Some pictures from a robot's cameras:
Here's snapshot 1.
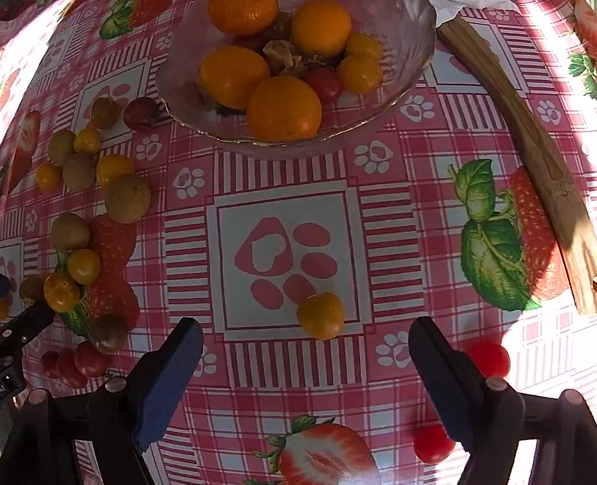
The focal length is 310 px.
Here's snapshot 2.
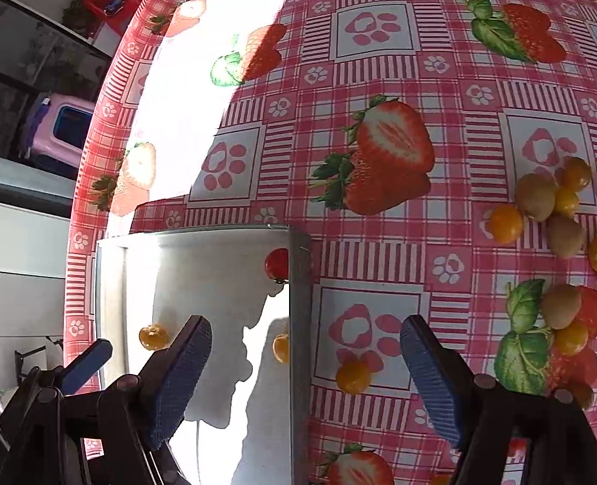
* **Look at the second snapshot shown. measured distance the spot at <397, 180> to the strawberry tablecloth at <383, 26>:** 14 centimetres
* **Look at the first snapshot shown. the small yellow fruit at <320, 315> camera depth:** 12 centimetres
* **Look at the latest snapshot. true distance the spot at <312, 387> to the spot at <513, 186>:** 19 centimetres
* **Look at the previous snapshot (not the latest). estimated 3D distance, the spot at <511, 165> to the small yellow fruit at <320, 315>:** 13 centimetres
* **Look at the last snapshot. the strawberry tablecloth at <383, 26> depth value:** 20 centimetres
